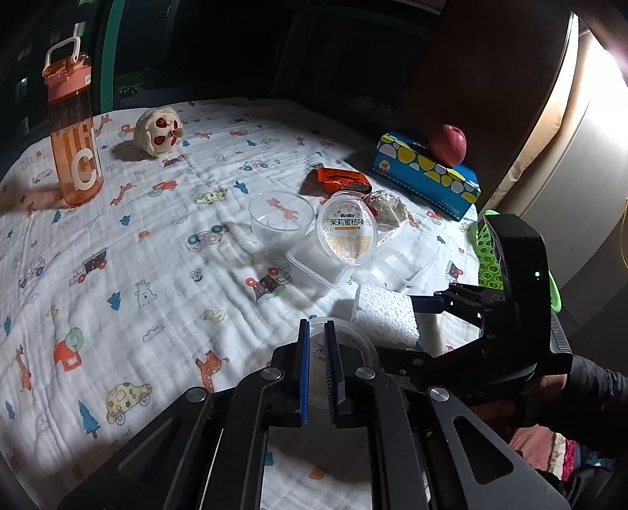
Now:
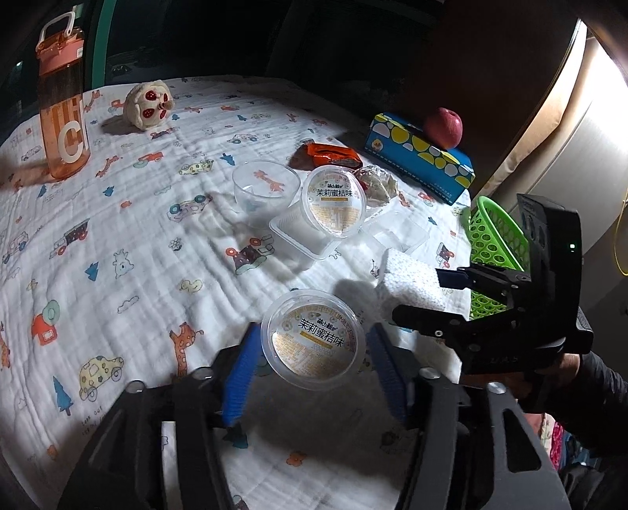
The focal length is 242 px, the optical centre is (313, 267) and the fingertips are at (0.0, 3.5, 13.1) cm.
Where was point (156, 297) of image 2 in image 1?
[180, 326]
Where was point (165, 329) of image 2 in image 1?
[191, 357]
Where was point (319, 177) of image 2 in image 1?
[332, 208]
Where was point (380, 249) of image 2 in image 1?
[391, 272]
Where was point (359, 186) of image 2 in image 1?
[370, 213]
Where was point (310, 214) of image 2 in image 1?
[325, 244]
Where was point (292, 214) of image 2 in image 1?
[307, 243]
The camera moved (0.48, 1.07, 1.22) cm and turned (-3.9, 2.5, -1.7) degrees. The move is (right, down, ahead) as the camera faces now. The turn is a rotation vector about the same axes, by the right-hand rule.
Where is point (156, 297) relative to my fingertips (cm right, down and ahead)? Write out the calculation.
Match in image 1: (180, 326)
Lens distortion: too large to triangulate
Depth by eye ≈ 15.9 cm
Right of the camera ≈ -12.2 cm
Down from the camera ≈ 2.4 cm
From the fingertips = (right, down, depth) - fingertips = (-12.2, 2.4, 15.9) - (0.0, 3.5, 13.1) = (-12.2, -1.1, 2.8) cm
Between the fingers? no
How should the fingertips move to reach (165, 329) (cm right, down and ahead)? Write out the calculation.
Match in image 1: (191, 357)
Lens distortion: too large to triangulate
Depth by eye ≈ 14.9 cm
Right of the camera ≈ -10.8 cm
Down from the camera ≈ 4.6 cm
From the fingertips = (right, down, depth) - fingertips = (-10.8, 4.6, 14.9) - (0.0, 3.5, 13.1) = (-10.8, 1.1, 1.8) cm
Between the fingers? no
